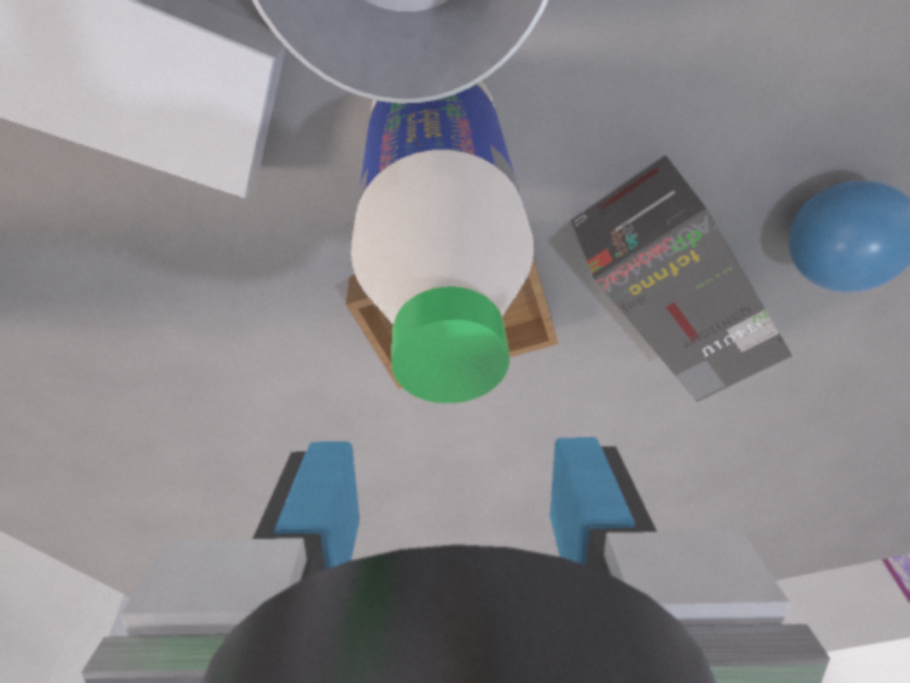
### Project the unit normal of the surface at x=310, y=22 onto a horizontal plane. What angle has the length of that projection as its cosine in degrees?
~2°

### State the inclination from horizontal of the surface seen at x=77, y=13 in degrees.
~0°

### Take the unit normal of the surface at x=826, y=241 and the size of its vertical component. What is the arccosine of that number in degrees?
~63°

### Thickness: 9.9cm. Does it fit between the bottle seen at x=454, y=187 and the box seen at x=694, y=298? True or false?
false

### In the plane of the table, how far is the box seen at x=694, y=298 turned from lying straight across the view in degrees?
~50°

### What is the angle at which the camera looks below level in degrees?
~47°

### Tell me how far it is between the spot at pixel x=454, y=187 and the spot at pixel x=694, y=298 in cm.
~16.0cm

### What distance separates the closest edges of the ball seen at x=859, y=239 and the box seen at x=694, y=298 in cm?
~2.4cm

